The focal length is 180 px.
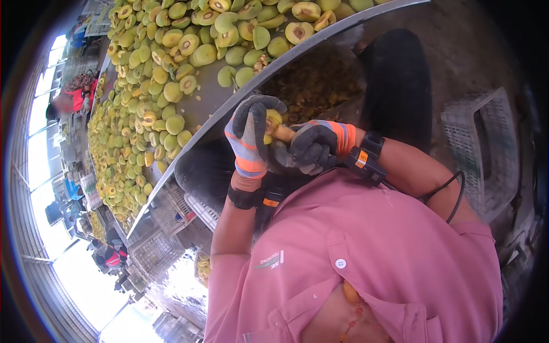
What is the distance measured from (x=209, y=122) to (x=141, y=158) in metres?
0.486

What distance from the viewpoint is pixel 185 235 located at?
150.6 centimetres

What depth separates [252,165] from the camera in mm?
263

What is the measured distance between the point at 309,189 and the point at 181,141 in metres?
0.399

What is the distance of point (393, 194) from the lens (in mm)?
193

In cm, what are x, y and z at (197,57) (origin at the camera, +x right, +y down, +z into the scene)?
(-20.4, -31.2, 32.7)

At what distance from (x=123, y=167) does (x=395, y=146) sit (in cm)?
115.4

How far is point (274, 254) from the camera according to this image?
211mm

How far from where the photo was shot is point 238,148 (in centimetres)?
24.8

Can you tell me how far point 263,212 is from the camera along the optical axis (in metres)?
0.350

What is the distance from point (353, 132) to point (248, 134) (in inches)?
6.74

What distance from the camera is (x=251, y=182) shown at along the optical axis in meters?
0.294

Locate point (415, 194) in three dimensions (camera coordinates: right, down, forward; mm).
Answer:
(231, 23, 230)

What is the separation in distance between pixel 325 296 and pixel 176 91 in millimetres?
568

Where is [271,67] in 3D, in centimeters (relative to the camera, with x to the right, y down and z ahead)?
(-1.3, -22.2, 29.0)

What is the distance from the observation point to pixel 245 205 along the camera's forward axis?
318 millimetres

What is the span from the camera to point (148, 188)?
671 mm
